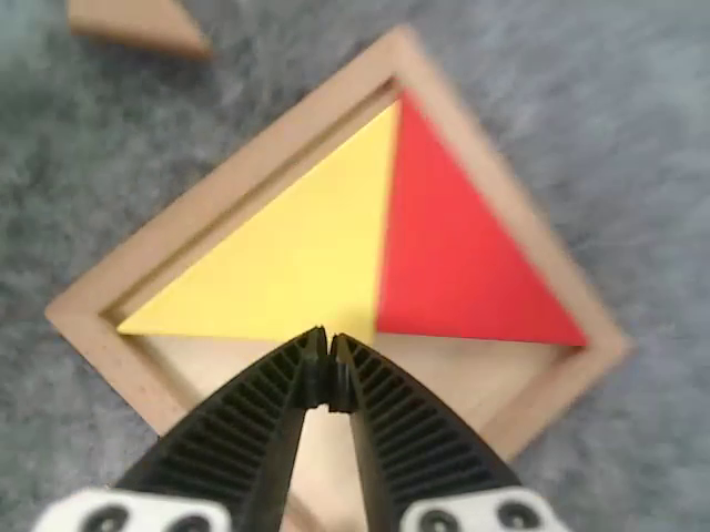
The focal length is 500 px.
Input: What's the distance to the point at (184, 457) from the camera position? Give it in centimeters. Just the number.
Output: 8.4
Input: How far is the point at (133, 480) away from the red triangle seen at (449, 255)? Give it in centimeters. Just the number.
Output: 9.8
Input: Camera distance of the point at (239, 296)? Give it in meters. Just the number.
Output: 0.141
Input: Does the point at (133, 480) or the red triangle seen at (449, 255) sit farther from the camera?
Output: red triangle seen at (449, 255)
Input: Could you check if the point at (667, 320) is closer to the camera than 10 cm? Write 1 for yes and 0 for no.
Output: 0
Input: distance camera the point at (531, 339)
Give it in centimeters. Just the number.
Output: 15.3
